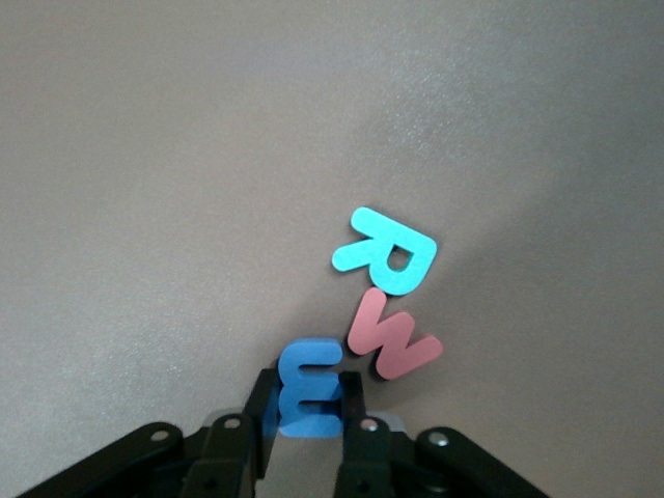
### Tell me the width of the blue lowercase m-like letter at [312, 383] in the real world. Measure in centimetres. Answer in a sentence.
A gripper closing on the blue lowercase m-like letter at [312, 383] needs an opening of about 2.2 centimetres.

### Depth estimate for the red-pink lowercase m-like letter at [394, 340], please. Measure in centimetres. Answer in a sentence.
The z-distance from the camera to the red-pink lowercase m-like letter at [394, 340] is 14.9 centimetres.

### How much distance separates the camera from the blue lowercase m-like letter at [312, 383]? Measure in centimetres. Answer in a sentence.
The camera sees the blue lowercase m-like letter at [312, 383] at a depth of 15.1 centimetres.

### What does the blue lowercase m-like letter at [312, 383] measure lengthwise? Measure in centimetres. Answer in a sentence.
A ruler laid along the blue lowercase m-like letter at [312, 383] would read about 3.8 centimetres.

### How far is the red-pink lowercase m-like letter at [394, 340] located from the blue lowercase m-like letter at [312, 383]? Measure in centimetres. Answer in a sentence.
The Euclidean distance from the red-pink lowercase m-like letter at [394, 340] to the blue lowercase m-like letter at [312, 383] measures 3.5 centimetres.

